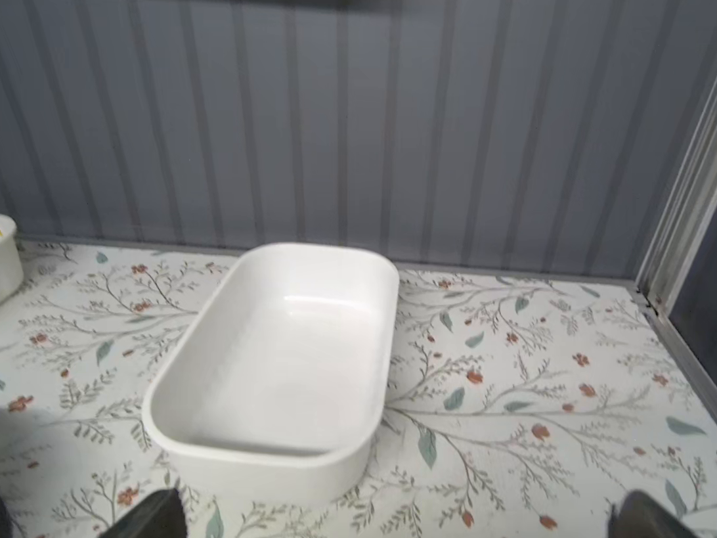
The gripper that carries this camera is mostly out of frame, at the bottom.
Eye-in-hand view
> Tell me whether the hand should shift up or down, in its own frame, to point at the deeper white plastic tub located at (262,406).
Down
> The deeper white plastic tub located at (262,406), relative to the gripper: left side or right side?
Left
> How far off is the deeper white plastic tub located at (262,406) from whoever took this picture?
About 37.5 cm
